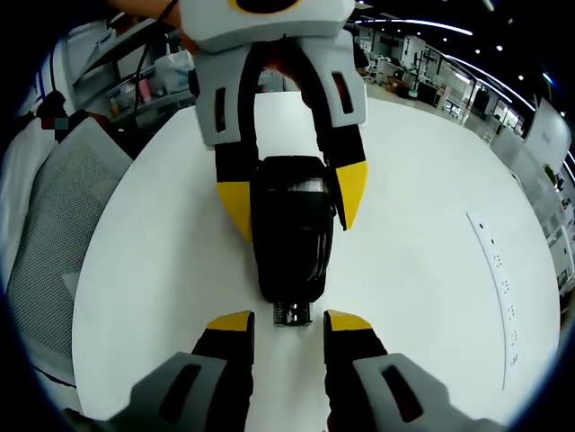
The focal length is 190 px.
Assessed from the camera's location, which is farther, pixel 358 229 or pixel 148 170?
pixel 148 170

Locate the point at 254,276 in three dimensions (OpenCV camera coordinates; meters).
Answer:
(-0.031, 0.046, 0.155)

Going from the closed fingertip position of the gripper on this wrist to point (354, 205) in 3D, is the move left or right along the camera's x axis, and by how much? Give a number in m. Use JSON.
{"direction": "right", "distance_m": 0.037}

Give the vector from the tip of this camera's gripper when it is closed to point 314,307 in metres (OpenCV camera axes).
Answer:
(0.015, 0.006, 0.015)

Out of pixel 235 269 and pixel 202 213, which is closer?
pixel 235 269

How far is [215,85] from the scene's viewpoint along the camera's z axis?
0.08 m

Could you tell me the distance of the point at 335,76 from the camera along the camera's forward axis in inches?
3.27

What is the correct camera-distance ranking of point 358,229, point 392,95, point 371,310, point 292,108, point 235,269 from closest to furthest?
1. point 371,310
2. point 235,269
3. point 358,229
4. point 292,108
5. point 392,95

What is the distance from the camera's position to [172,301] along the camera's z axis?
13.6 centimetres

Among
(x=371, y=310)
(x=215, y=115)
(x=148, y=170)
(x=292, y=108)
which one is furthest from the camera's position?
(x=292, y=108)

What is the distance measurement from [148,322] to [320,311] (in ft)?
0.52

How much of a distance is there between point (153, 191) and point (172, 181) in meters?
0.04

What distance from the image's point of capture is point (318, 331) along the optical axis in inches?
5.06

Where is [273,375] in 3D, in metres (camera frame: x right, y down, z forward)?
(-0.013, 0.114, 0.107)

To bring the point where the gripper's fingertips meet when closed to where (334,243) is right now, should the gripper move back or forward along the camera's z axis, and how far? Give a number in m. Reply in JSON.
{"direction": "forward", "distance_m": 0.048}

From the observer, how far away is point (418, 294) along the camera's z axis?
0.462 ft

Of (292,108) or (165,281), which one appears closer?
(165,281)

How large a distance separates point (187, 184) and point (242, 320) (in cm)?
20.2

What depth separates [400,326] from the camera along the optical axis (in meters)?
0.13

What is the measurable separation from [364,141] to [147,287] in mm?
362

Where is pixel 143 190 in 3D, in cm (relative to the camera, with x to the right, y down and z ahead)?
(-22.3, -4.9, 22.0)

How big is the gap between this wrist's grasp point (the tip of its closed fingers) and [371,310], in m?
0.07

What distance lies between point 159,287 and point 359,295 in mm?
184

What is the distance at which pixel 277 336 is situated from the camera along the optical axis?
0.13m

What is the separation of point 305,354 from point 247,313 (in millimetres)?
62

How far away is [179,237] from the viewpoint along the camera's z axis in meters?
0.17

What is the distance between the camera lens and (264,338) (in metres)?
0.12
